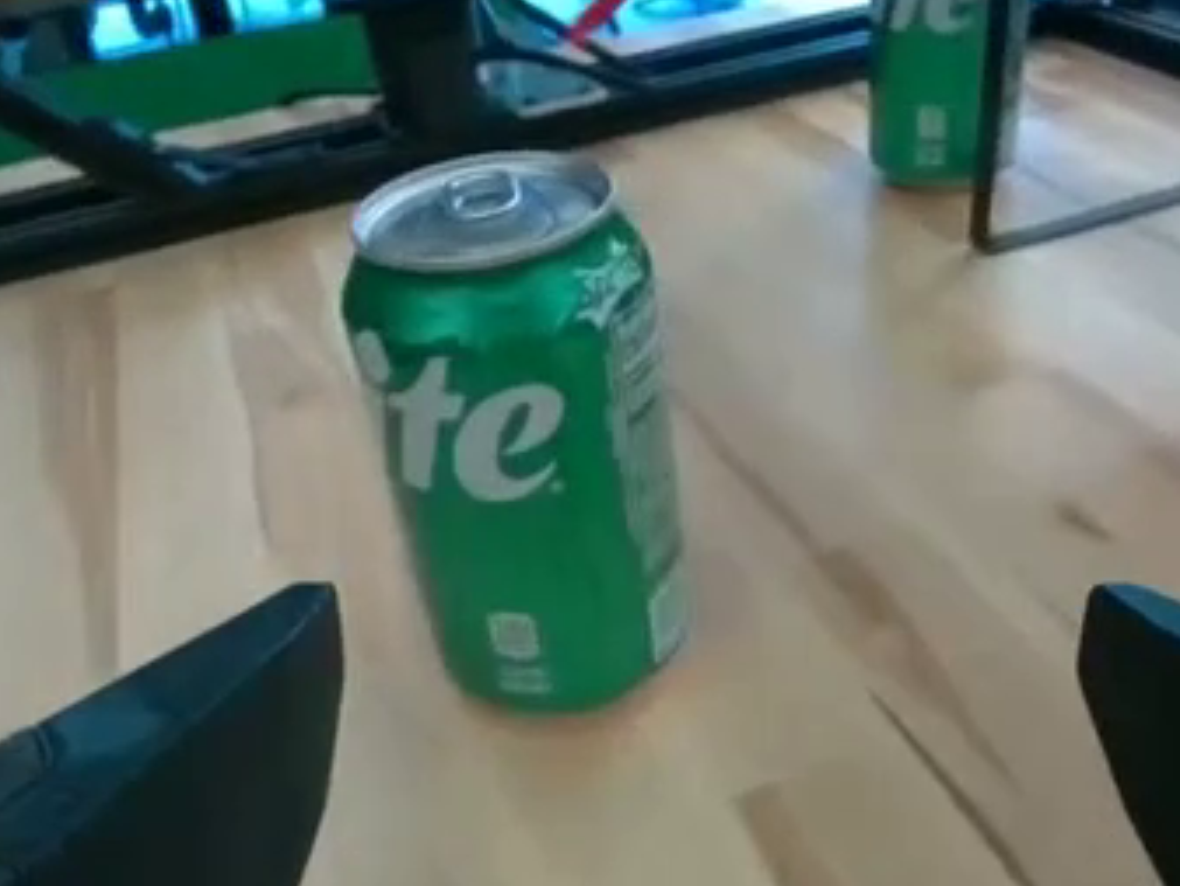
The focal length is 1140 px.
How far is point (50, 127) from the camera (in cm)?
50.0
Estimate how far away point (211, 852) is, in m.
0.079
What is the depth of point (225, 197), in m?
0.545
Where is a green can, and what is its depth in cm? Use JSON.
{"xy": [505, 278], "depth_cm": 21.4}
